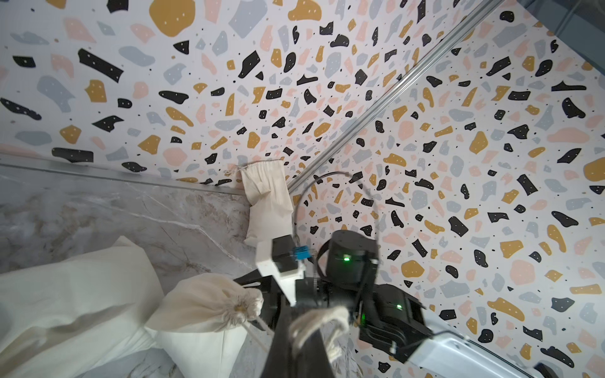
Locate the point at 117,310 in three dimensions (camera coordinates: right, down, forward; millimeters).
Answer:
(-231, 136, 269)

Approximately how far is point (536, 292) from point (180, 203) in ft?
3.141

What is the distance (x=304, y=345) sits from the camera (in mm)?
68

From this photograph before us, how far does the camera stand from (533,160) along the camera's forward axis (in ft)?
1.902

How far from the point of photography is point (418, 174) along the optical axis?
713 millimetres

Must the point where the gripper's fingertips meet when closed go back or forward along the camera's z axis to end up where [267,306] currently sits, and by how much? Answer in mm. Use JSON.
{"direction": "forward", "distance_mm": 183}

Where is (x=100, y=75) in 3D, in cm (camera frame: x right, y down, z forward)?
(-31.4, -18.1, 33.6)

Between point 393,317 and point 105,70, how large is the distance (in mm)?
546

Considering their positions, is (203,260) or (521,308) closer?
(203,260)

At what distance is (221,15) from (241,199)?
0.478 m

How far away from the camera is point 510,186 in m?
0.599

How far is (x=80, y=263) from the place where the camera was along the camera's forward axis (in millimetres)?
267

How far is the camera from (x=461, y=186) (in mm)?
655

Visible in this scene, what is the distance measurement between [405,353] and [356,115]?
692 millimetres

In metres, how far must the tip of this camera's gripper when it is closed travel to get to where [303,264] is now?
0.173

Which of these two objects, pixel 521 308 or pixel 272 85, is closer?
pixel 272 85

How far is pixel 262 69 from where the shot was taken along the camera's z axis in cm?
46.2

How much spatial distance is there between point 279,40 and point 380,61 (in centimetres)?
34.5

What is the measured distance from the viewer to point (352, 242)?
0.948 feet

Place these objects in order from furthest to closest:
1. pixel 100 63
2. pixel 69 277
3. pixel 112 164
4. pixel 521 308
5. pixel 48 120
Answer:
pixel 521 308, pixel 112 164, pixel 48 120, pixel 100 63, pixel 69 277

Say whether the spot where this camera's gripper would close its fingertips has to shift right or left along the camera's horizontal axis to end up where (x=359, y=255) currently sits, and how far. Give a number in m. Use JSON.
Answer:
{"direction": "right", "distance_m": 0.078}

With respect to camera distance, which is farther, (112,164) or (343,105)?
(343,105)

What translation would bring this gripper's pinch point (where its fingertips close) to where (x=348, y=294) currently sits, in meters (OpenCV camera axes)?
(0.070, 0.076, 0.199)

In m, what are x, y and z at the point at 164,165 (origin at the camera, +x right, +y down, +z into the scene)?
(-0.341, -0.074, 0.535)

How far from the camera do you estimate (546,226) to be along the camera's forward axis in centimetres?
56.1

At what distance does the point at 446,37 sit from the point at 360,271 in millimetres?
785

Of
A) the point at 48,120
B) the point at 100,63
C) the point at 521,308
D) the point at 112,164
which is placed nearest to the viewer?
the point at 100,63
